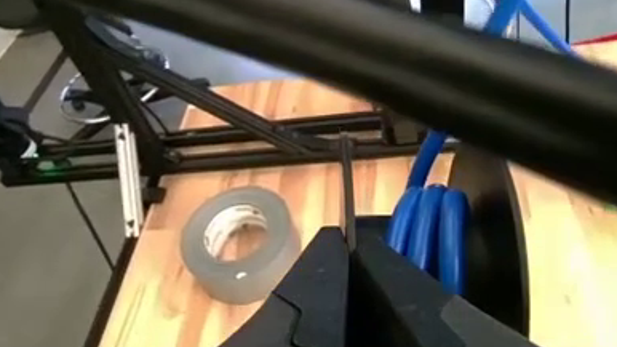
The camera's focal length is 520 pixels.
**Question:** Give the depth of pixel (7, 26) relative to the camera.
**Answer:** Estimated at 168.5 cm.

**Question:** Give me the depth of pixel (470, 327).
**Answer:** Maybe 6.4 cm.

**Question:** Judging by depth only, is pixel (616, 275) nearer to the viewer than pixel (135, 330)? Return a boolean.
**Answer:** true

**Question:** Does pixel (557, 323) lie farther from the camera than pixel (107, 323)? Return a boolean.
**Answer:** false

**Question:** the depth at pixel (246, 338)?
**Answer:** Around 6.2 cm.

